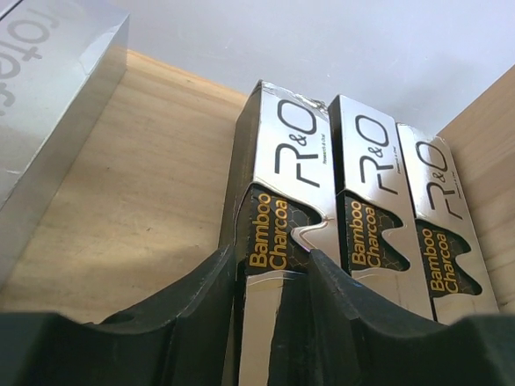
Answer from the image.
In the gripper's forward direction, the gap from the tips to the silver toothpaste carton at [458, 279] measures 10 millimetres.
The left-right offset of the silver toothpaste carton at [458, 279] with respect to the end effector is 100 millimetres right.
